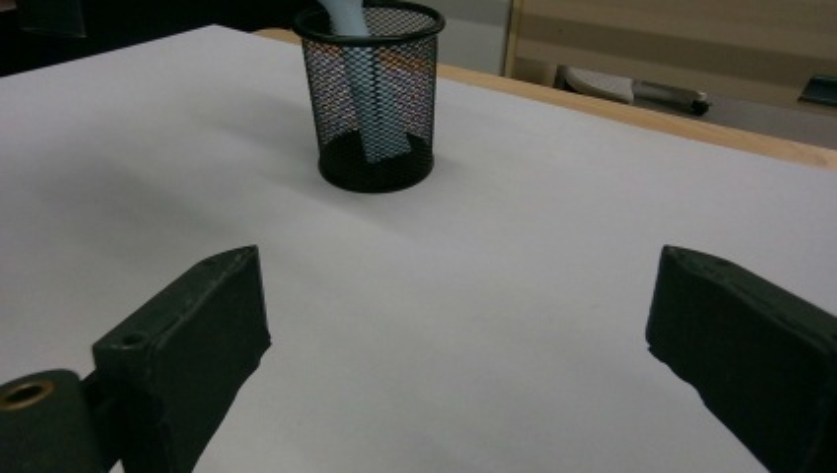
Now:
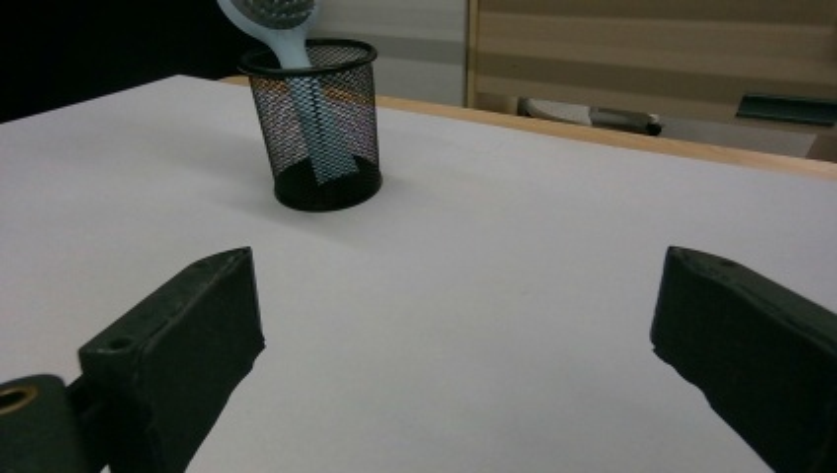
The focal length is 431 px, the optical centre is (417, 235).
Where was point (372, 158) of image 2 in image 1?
[426, 139]
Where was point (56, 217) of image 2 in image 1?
[94, 180]
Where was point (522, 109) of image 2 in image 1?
[560, 78]
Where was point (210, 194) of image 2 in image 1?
[251, 164]
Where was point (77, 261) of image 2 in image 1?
[117, 231]
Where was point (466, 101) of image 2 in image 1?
[504, 68]
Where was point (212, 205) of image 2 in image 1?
[253, 178]
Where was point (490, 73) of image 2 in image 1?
[533, 38]
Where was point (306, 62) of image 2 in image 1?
[363, 26]
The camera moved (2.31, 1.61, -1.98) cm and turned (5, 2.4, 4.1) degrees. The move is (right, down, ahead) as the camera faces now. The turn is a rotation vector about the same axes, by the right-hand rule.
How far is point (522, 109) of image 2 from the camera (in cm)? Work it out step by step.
Match in image 1: (560, 78)
Lens distortion: small
Without the rotation = (560, 78) rotated by (-5, -2.4, -4.1) degrees = (527, 112)
Disparity in x = 527 − 522 = 5 px, too small to triangulate
Depth ≈ 203.5 cm
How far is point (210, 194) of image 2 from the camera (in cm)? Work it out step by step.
Match in image 1: (251, 164)
Lens distortion: small
Without the rotation = (251, 164) rotated by (-5, -2.4, -4.1) degrees = (228, 214)
Disparity in y = 214 − 194 = 20 px
Pixels from centre = 214 − 235 = -21 px
Depth = (focal length × move down − pixels from centre × move ahead) ÷ disparity = (431 × 1.61 − (-21) × (-1.98)) ÷ 20 = (693.91 − 41.58) ÷ 20 = 652.33 ÷ 20 = 32.6 cm
